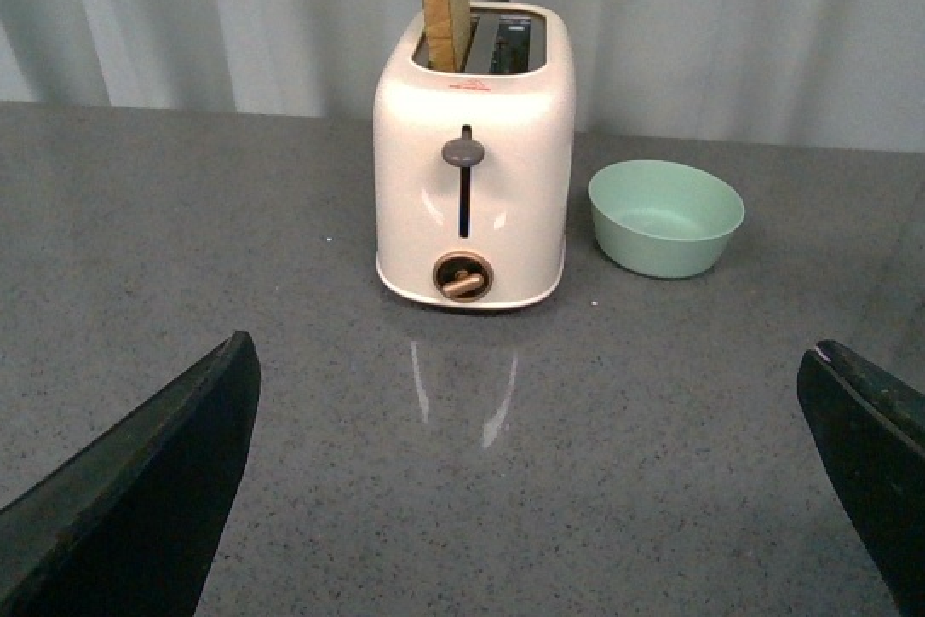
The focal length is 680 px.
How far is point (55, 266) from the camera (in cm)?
51.8
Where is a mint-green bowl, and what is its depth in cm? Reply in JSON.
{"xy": [666, 217], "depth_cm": 58.1}
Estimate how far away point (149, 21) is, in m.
0.716
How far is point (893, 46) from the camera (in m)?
0.660
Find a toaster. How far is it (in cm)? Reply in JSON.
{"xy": [472, 164], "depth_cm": 38.1}
